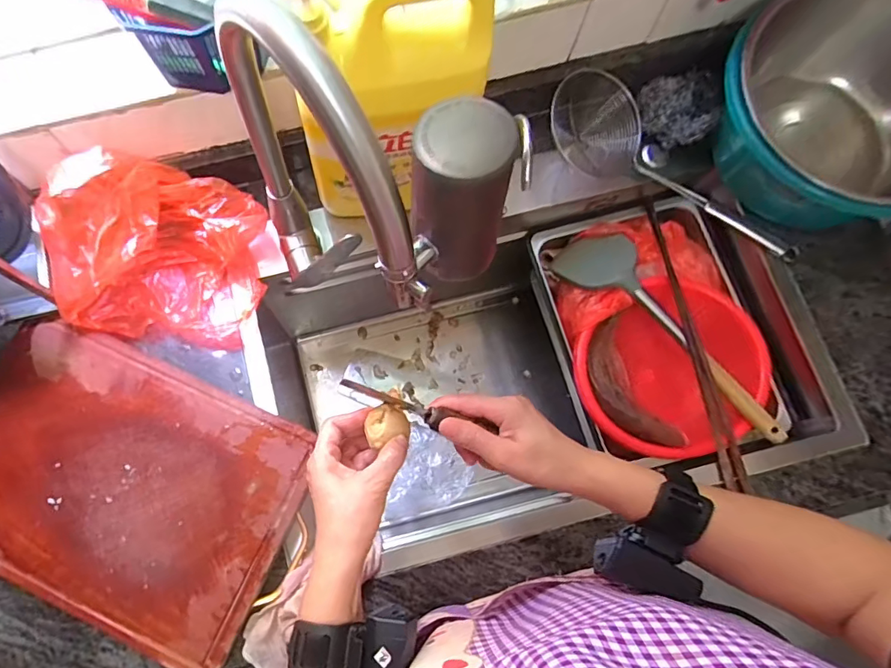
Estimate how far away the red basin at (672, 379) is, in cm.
63.8
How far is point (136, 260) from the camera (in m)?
0.49
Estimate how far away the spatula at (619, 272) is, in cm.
61.6
